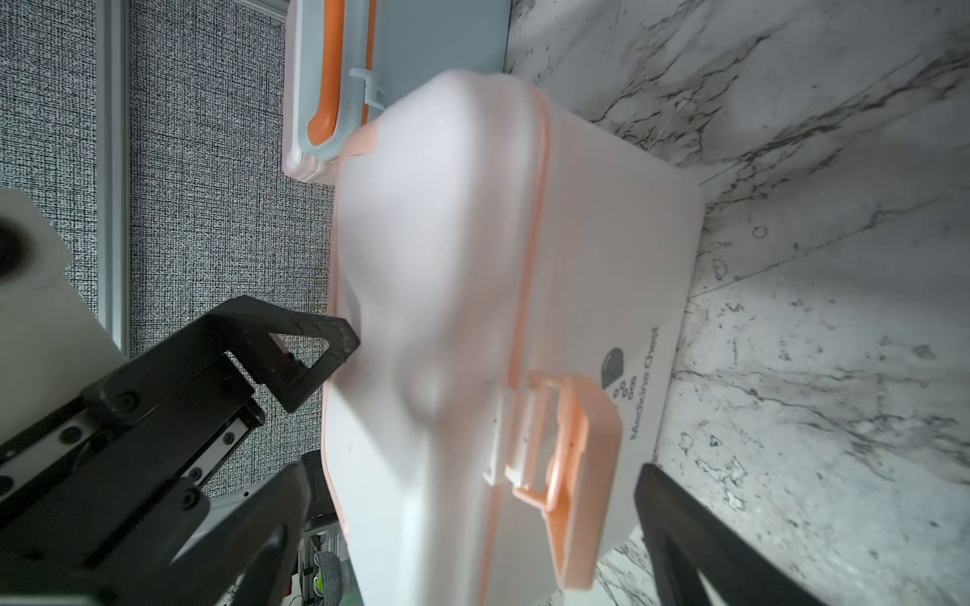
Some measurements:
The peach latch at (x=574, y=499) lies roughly three centimetres from the fingertips.
